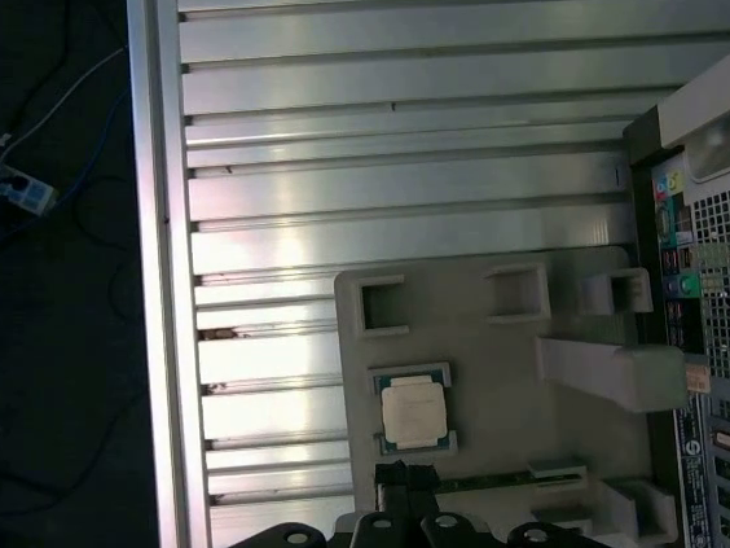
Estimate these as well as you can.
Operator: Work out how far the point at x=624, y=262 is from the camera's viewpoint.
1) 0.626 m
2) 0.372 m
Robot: 2) 0.372 m
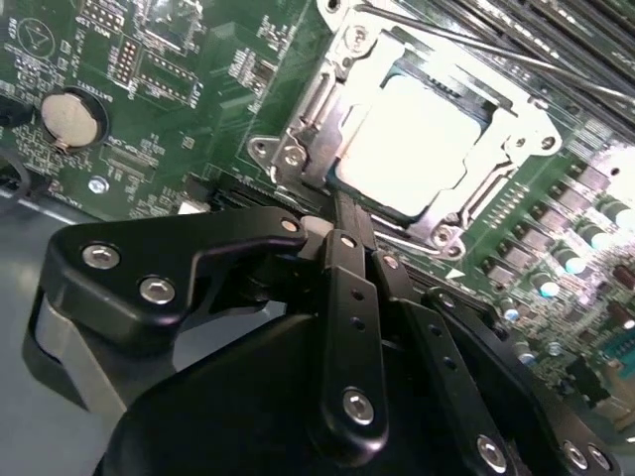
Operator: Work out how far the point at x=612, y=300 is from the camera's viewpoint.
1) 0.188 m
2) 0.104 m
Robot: 1) 0.188 m
